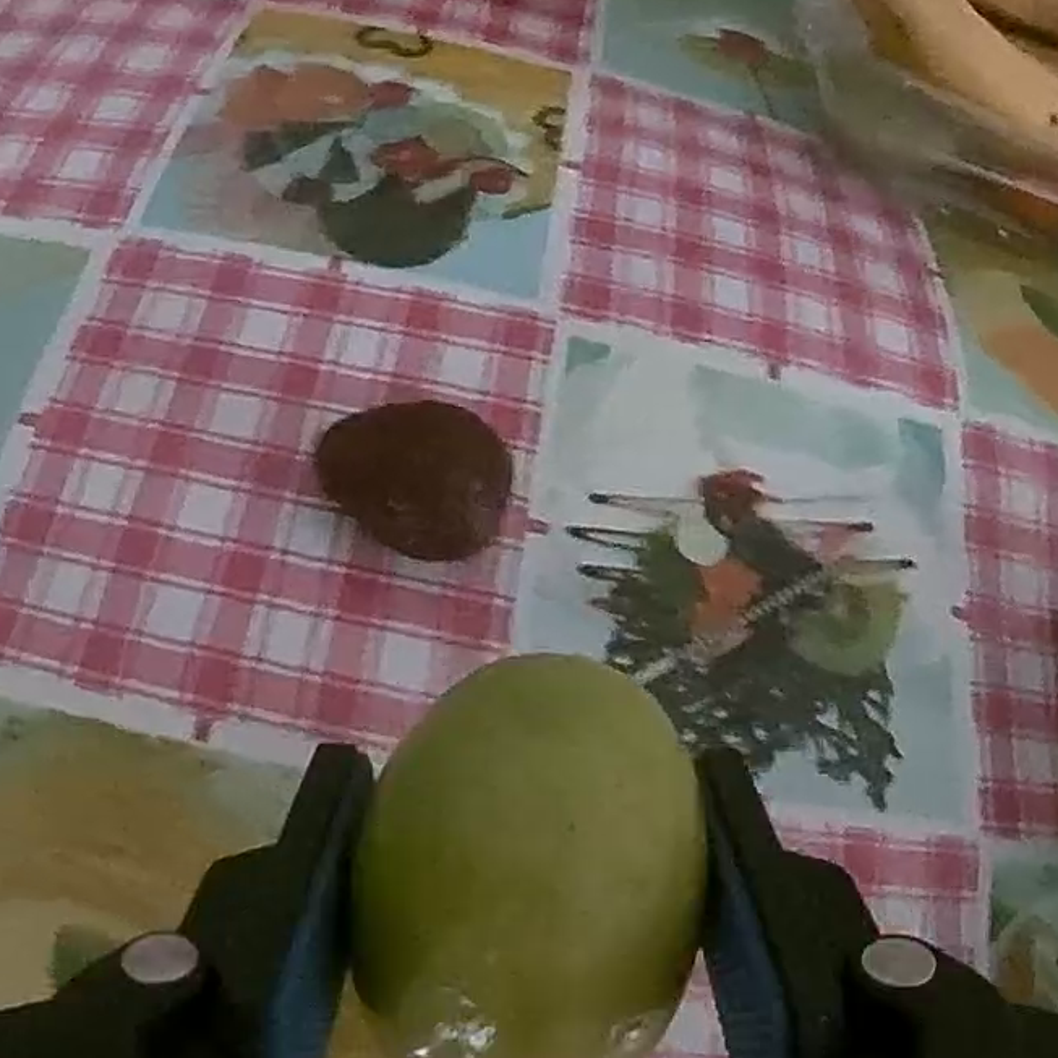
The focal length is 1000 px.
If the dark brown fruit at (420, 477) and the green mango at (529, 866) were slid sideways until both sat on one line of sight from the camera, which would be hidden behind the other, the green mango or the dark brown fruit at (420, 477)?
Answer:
the dark brown fruit
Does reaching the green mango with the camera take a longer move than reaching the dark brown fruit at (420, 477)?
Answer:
no
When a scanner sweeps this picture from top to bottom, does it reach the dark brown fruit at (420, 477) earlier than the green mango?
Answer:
yes
